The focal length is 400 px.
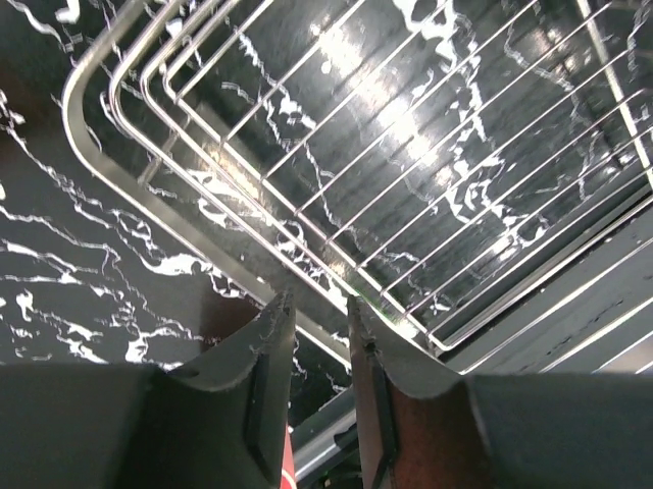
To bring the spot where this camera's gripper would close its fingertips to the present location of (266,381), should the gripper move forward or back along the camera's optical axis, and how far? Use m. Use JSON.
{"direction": "back", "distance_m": 0.073}

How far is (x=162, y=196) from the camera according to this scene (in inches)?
9.64

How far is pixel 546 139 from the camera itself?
264 millimetres

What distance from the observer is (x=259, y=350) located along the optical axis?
0.088 metres

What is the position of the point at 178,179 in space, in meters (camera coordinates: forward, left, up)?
(0.242, 0.091, 0.042)

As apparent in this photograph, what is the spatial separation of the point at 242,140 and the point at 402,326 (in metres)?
0.186

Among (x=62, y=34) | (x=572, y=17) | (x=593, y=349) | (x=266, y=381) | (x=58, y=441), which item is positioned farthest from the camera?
(x=593, y=349)

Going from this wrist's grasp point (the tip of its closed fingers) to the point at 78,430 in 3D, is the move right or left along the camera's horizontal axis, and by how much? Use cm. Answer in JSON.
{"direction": "left", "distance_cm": 1.7}

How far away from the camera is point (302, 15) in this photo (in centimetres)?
21.4

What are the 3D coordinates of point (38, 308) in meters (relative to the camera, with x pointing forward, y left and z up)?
(0.265, 0.195, -0.040)

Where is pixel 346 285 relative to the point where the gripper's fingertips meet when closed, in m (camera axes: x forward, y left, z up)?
(0.143, -0.015, -0.008)

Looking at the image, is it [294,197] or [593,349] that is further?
[593,349]

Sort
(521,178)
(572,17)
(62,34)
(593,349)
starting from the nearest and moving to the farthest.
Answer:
(62,34)
(572,17)
(521,178)
(593,349)

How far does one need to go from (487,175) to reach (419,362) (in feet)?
0.722

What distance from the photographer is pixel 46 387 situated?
32 mm

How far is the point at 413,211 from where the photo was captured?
0.898 feet

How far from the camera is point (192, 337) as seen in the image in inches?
11.51

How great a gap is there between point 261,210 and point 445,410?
0.738 ft

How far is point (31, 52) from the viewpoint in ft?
0.668

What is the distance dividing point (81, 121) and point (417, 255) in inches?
8.97

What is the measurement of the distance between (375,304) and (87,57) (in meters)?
0.238

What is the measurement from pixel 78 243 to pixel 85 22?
128 millimetres

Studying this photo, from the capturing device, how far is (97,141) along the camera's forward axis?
22.6 centimetres

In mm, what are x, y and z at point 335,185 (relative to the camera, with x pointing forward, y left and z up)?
(258, -5, 40)

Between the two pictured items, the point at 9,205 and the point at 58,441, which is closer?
the point at 58,441

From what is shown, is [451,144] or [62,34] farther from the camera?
[451,144]

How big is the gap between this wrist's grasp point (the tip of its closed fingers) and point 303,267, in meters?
0.132
